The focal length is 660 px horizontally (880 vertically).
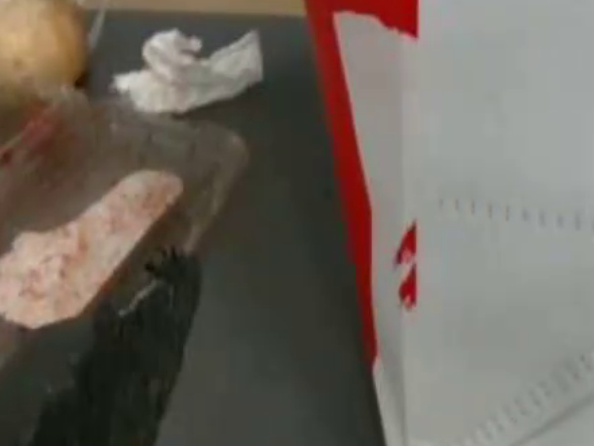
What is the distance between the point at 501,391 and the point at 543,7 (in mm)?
89

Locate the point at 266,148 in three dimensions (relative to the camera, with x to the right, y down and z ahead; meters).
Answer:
(-0.017, -0.036, 0.437)

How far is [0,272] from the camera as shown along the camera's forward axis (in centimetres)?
35.4

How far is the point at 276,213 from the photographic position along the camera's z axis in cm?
38.4

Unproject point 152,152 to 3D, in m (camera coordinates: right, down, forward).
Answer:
(-0.088, -0.033, 0.441)

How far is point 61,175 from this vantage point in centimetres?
43.4

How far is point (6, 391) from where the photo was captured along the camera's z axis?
9.3cm

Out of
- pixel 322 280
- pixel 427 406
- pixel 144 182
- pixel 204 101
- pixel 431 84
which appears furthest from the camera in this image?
pixel 204 101

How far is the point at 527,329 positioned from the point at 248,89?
346 millimetres

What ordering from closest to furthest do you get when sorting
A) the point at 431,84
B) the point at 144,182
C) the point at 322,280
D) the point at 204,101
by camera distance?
the point at 431,84 < the point at 322,280 < the point at 144,182 < the point at 204,101

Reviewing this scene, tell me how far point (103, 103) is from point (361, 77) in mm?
305

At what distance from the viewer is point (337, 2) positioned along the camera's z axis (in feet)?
0.663

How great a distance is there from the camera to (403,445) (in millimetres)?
223

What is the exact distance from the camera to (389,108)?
190 millimetres

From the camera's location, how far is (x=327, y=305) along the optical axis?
0.321 meters

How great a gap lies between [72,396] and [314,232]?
0.904 ft

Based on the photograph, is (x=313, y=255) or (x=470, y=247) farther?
(x=313, y=255)

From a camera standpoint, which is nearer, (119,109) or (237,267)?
(237,267)

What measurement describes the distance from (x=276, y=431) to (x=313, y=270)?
87 mm

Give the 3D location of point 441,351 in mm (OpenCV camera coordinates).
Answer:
(46, 30, 202)

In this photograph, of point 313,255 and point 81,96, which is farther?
point 81,96

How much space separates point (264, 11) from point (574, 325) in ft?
1.662

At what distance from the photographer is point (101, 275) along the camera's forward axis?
0.347 meters
